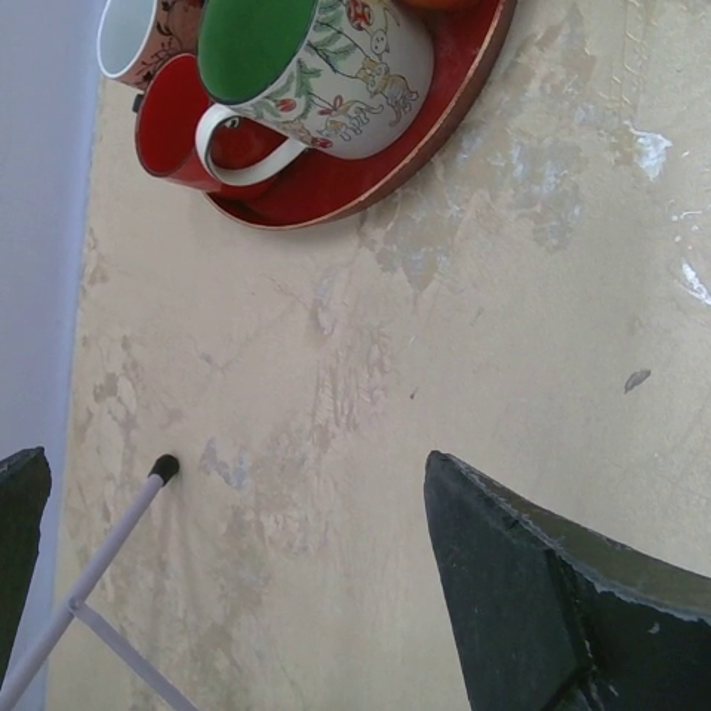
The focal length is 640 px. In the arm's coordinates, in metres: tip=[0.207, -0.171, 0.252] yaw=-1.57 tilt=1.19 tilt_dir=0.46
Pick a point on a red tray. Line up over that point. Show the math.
Red tray: pixel (433, 141)
Spot straight below the gripper: (610, 458)
Gap right in the image ≈ -0.076 m
Gap up in the image ≈ 0.184 m
Image right, in the arm's axes = (cos(yaw), sin(yaw)) = (cos(-1.57), sin(-1.57)) = (0.001, -1.000)
Image up, in the arm's axes = (-sin(yaw), cos(yaw)) = (1.000, 0.001)
Move = gap right × image right + gap up × image up = -0.076 × (0.001, -1.000) + 0.184 × (1.000, 0.001) = (0.184, 0.076) m
Target = tip + move = (0.207, -0.171) + (0.184, 0.076) = (0.391, -0.095) m
Distance to move = √(0.184² + 0.076²) = 0.199 m
Already lined up (within 0.02 m)? 0.199 ≥ 0.02, so no
